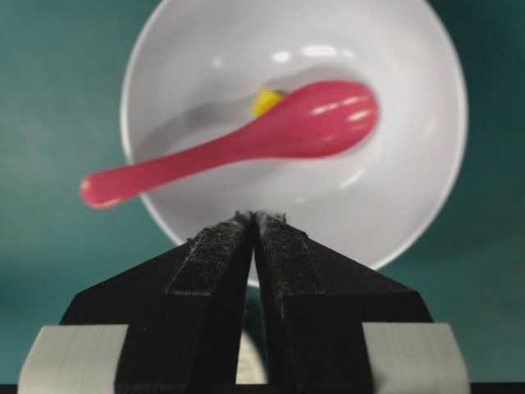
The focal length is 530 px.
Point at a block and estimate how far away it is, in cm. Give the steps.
Position in the image: (266, 101)
Edges: (251, 110), (275, 92)
Size in pixels = √((275 - 251)² + (110 - 92)²) = 30 px
True size ≈ 1.6 cm
Distance from the camera = focal length · true size / size in pixels = 530 · 1.6 / 30 = 28.3 cm
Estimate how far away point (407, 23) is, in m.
0.239
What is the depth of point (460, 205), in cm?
29.3
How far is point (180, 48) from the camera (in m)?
0.271
